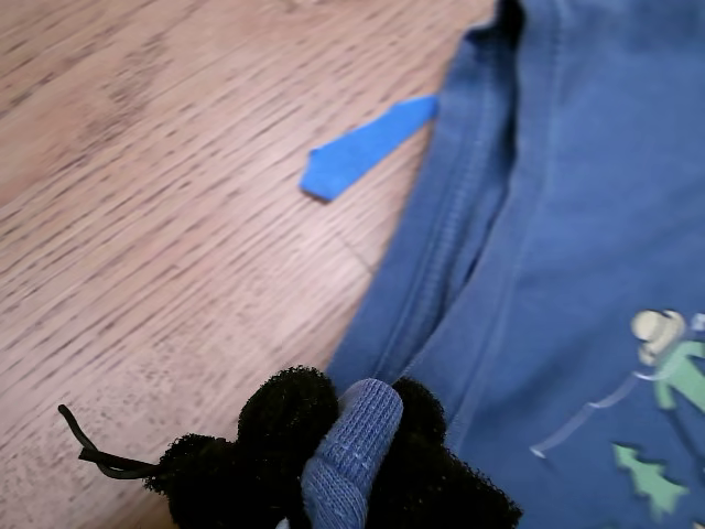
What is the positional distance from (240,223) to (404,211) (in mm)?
57

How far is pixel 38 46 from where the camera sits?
0.145 metres

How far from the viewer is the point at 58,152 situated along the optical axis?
0.437ft

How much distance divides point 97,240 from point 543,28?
0.574ft

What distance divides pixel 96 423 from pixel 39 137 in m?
0.100

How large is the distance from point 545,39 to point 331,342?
13.6cm

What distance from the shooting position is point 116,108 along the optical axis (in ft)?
0.459

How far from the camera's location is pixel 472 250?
0.404ft

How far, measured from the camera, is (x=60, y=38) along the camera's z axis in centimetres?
14.6

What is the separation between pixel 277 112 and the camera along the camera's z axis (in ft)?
0.476

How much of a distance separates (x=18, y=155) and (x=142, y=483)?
0.116 meters

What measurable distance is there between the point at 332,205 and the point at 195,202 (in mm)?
47

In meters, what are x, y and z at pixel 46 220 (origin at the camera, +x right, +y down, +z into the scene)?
(-0.100, -0.013, 0.127)

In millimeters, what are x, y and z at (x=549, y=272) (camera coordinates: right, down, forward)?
(66, 4, 127)

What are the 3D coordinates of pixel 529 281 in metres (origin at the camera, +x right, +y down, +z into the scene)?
(0.059, 0.007, 0.126)

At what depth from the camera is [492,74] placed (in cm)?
14.7

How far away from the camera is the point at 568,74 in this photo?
14.7 cm

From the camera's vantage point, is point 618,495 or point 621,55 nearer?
point 618,495

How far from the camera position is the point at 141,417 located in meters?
0.113
